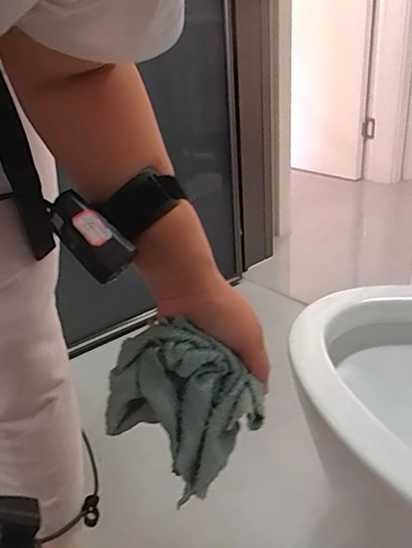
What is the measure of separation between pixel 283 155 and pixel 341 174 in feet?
3.450

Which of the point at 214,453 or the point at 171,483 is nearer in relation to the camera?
the point at 214,453

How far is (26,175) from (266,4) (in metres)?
1.270

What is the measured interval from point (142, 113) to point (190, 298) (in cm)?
14.9

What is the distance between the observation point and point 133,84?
0.364 m

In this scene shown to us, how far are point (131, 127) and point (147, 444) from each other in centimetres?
53.4

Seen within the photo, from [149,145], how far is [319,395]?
28.2 centimetres

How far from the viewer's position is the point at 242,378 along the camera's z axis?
1.183ft

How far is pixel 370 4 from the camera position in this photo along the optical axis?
235.3 cm

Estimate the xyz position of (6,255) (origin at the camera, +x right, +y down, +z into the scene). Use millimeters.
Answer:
(-182, -17, 434)

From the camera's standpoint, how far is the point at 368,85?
247.4 centimetres

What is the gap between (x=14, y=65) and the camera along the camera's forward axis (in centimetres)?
35.9

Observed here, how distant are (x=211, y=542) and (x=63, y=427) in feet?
1.081

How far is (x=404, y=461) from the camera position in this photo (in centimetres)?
38.8

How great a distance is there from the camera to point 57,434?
52.9cm

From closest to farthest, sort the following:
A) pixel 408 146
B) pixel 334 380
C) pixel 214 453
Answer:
1. pixel 214 453
2. pixel 334 380
3. pixel 408 146

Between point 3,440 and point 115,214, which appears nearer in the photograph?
point 115,214

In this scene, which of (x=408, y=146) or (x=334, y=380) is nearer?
(x=334, y=380)

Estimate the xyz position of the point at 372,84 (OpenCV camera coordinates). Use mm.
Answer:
(880, -1003, 2429)

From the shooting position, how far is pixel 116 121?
360 millimetres

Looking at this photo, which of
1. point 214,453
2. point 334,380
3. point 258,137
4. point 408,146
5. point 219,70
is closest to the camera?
point 214,453

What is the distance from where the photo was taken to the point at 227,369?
35.3 cm

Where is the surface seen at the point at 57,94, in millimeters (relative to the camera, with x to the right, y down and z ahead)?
(-116, -140, 364)
